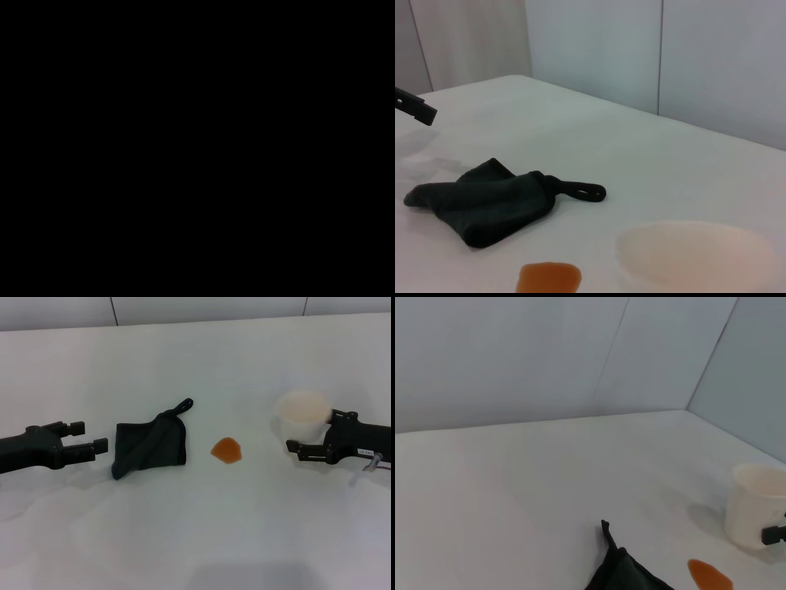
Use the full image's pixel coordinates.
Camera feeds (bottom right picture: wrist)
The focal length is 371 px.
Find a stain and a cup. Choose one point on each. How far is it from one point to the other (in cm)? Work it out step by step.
Stain: at (710, 574), depth: about 37.6 cm
Cup: at (755, 504), depth: about 40.7 cm
Gap across the image: about 8.9 cm
Depth gap = 40.7 - 37.6 = 3.1 cm
Total distance = sqrt(gap across the image^2 + depth gap^2) = sqrt(8.9^2 + 3.1^2) = 9.4 cm
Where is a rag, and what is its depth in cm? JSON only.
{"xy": [623, 574], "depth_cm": 29.7}
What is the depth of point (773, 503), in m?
0.398
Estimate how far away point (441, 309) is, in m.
0.396
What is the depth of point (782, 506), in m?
0.400
